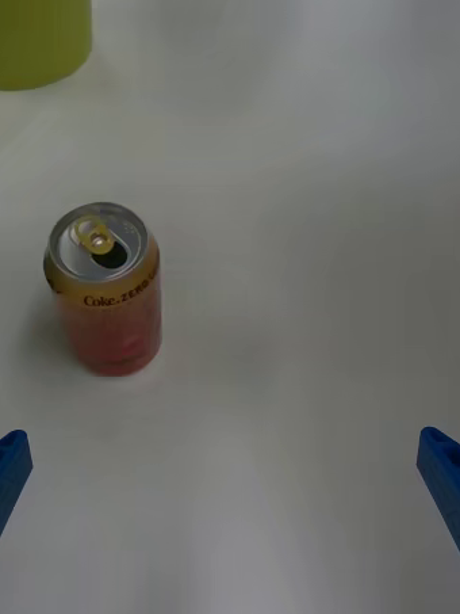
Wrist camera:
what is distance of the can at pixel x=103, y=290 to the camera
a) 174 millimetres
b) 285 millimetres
b
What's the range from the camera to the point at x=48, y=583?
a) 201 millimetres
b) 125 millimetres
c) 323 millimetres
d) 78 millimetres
c
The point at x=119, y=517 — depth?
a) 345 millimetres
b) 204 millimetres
a
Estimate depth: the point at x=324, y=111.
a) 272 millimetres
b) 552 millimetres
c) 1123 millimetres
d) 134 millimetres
b
